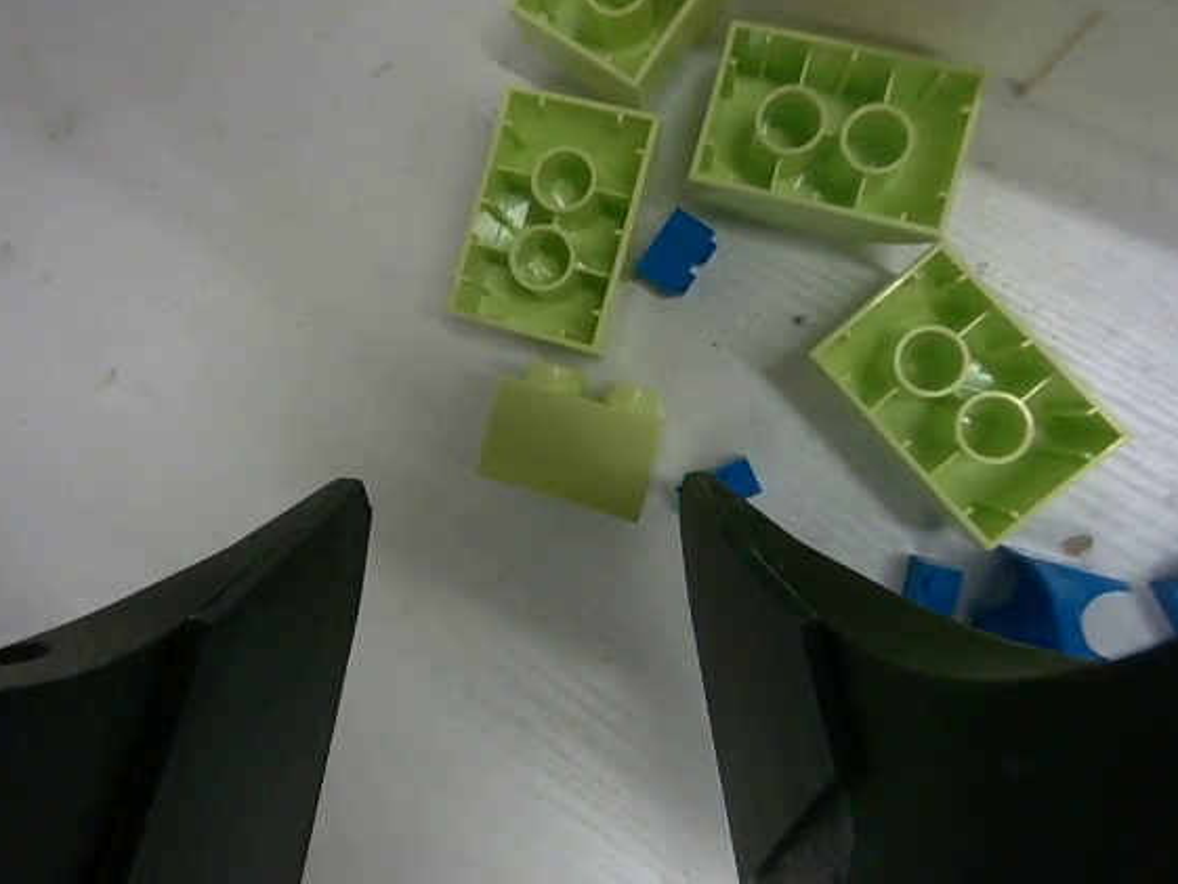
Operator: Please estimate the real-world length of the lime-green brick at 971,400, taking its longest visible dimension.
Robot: Approx. 4.6 cm
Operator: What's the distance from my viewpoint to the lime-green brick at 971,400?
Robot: Approx. 14.6 cm
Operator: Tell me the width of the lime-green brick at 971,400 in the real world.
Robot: Approx. 3.0 cm
